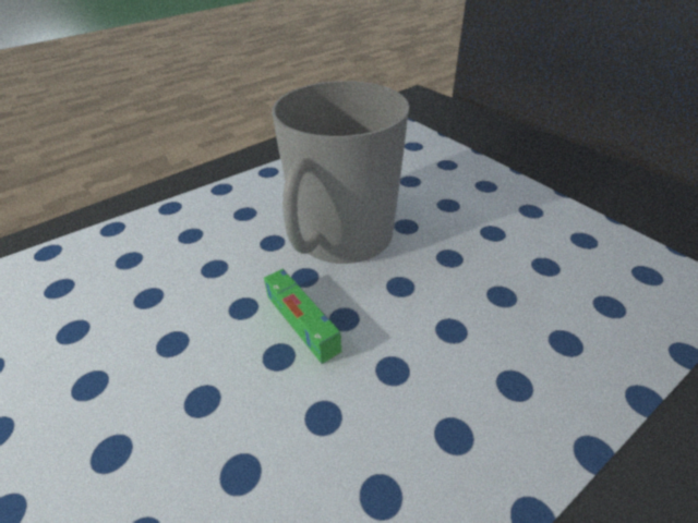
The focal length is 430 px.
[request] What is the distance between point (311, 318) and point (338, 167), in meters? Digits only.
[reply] 0.10
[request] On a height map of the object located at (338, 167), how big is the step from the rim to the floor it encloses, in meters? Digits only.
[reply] 0.11
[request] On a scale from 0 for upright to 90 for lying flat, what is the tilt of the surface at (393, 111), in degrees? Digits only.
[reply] 2
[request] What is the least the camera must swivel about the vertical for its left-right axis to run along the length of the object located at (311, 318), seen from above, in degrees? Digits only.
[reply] 54
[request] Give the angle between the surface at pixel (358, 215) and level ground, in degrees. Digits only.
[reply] 87
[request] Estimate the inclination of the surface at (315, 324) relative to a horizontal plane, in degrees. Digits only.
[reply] 0
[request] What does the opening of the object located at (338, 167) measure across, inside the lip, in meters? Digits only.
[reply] 0.10
